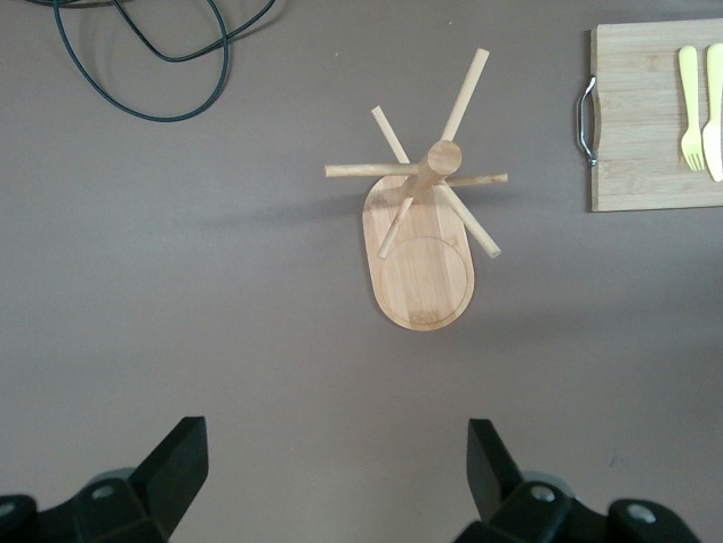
* **3D distance between the surface at x=561, y=165 and the rack seen at x=422, y=244 (inches):** 9
* **real distance the surface at x=498, y=223 to the surface at x=191, y=370 (inches):** 19
